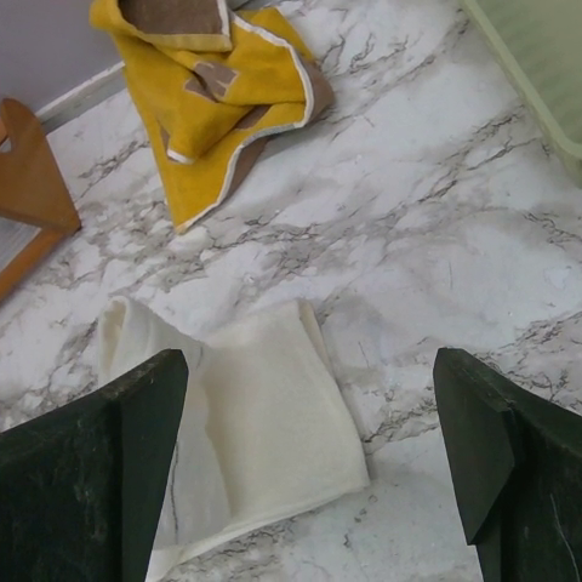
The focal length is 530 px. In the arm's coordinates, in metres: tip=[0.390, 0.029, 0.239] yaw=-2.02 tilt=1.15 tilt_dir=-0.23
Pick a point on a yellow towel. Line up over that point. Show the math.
Yellow towel: pixel (229, 85)
Spot straight below the gripper: (470, 388)
Gap right in the image ≈ -0.167 m
Gap up in the image ≈ 0.243 m
Image right, in the arm's axes = (cos(yaw), sin(yaw)) = (cos(-2.02), sin(-2.02)) = (-0.434, -0.901)
Image up, in the arm's axes = (-sin(yaw), cos(yaw)) = (0.901, -0.434)
Move = gap right × image right + gap up × image up = -0.167 × (-0.434, -0.901) + 0.243 × (0.901, -0.434) = (0.291, 0.045) m
Goal = tip + move = (0.390, 0.029) + (0.291, 0.045) = (0.681, 0.074) m
Length of the move = √(0.291² + 0.045²) = 0.294 m
Lined up before the move (within 0.02 m)? 0.294 ≥ 0.02, so no
